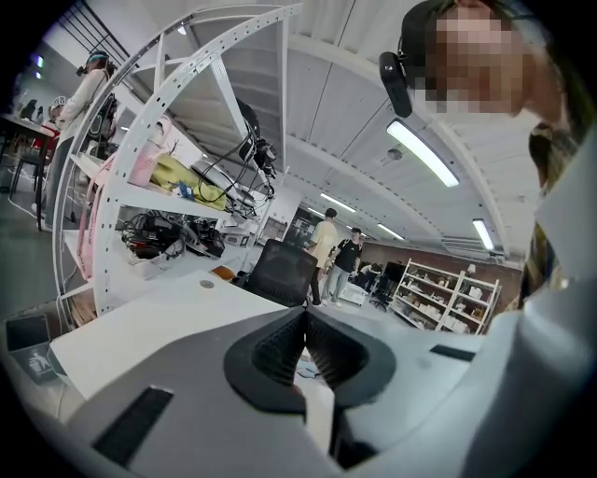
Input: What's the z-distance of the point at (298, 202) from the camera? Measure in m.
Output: 4.954 m
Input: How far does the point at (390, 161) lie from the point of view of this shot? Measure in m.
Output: 2.007 m
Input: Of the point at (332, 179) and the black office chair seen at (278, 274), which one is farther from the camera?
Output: the point at (332, 179)
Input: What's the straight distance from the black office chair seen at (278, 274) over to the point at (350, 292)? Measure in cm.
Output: 302.2 cm
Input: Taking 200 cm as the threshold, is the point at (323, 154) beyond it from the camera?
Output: yes
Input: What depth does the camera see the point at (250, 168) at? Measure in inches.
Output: 42.0 in
